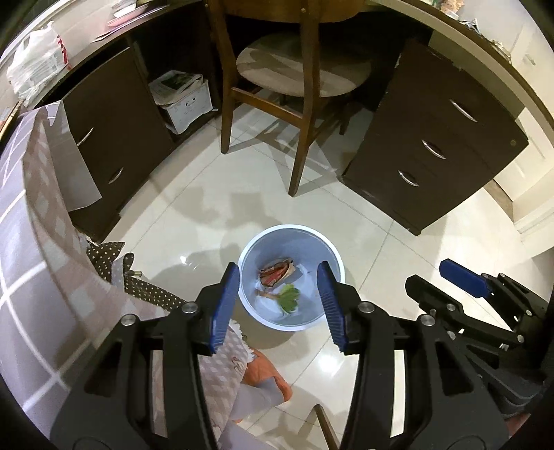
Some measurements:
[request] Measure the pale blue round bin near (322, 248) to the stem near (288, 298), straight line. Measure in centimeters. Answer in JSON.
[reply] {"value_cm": 23.5}
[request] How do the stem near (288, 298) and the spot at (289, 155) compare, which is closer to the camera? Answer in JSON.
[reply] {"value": "stem near (288, 298)"}
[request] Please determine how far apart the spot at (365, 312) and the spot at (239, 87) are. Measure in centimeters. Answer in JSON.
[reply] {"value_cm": 78.5}
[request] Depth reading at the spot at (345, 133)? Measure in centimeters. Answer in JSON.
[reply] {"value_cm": 100.1}
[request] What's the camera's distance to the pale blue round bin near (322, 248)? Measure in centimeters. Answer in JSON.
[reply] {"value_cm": 51.5}
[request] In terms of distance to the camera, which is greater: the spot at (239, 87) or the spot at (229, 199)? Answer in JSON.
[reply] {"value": "spot at (229, 199)"}
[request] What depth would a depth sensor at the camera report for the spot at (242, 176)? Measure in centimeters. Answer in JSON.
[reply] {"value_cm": 87.1}
